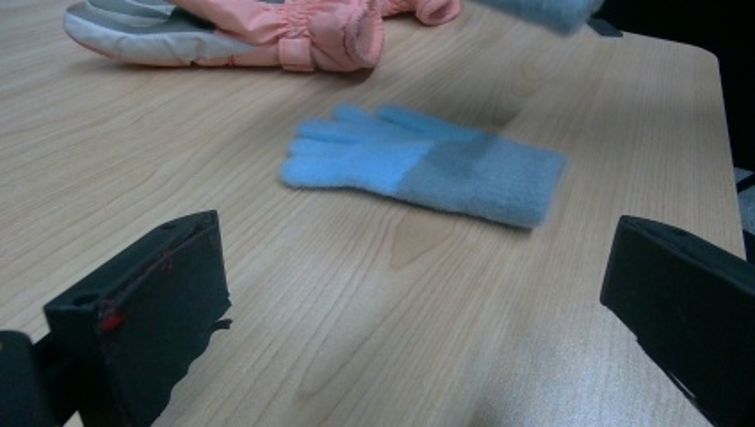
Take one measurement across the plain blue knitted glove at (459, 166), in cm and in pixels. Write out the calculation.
Real span ≈ 13.1 cm
Endpoints: (296, 138), (555, 184)
Span in pixels = sqrt((555 - 296)^2 + (184 - 138)^2) = 263 px
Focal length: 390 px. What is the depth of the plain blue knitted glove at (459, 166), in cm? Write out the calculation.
Depth = focal length * real span / span in pixels = 390 * 13.1 / 263 = 19.4 cm
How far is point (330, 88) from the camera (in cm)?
26.3
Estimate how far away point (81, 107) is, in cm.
23.3
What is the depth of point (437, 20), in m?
0.358
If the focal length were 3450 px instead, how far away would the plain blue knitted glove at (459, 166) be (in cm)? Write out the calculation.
Depth = focal length * real span / span in pixels = 3450 * 13.1 / 263 = 171.8 cm
